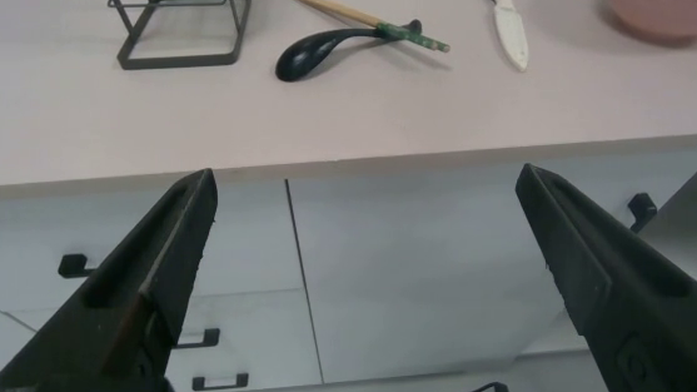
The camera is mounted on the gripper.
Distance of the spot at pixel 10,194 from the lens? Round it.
29 centimetres.
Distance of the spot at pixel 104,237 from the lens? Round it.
36 centimetres.
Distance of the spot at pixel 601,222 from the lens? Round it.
10 centimetres.
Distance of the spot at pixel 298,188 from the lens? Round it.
34 centimetres.
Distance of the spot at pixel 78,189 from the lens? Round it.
29 centimetres.
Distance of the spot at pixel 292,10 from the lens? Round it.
46 centimetres.
